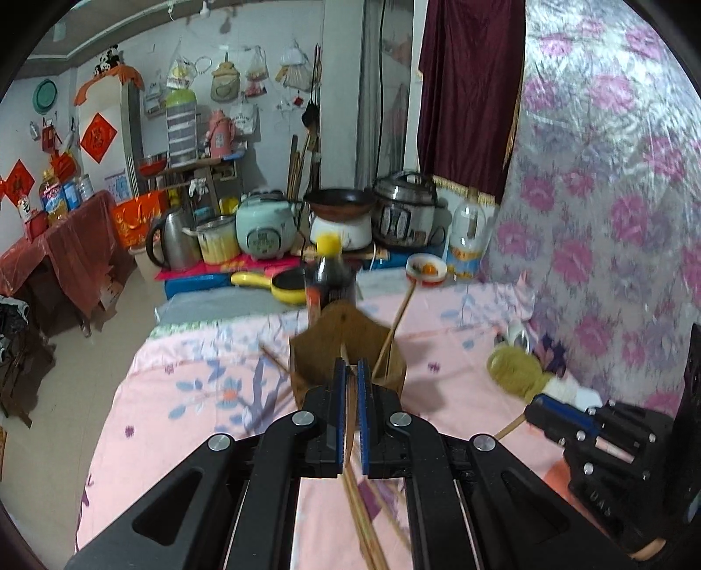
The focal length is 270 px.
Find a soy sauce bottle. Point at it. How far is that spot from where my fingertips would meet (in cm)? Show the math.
Where the fingertips would meet: pixel (351, 369), depth ~ 13.1 cm
Soy sauce bottle: pixel (329, 279), depth ~ 36.2 cm
Forward = object depth - fingertip depth = 36.2 - 13.1 = 23.1 cm
Right of the fingertips ~ -3.0 cm
Down from the fingertips ~ -6.0 cm
Distance = sqrt(forward**2 + right**2 + down**2) = sqrt(23.1**2 + (-3.0)**2 + (-6.0)**2) = 24.1 cm
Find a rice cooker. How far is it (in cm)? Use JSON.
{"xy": [407, 198], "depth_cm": 89.6}
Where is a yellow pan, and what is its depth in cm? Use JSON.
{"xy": [285, 286], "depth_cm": 70.4}
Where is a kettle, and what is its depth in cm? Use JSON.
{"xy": [181, 250], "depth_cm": 83.5}
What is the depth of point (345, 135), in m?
1.92
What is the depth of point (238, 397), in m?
0.43
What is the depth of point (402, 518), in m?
0.26
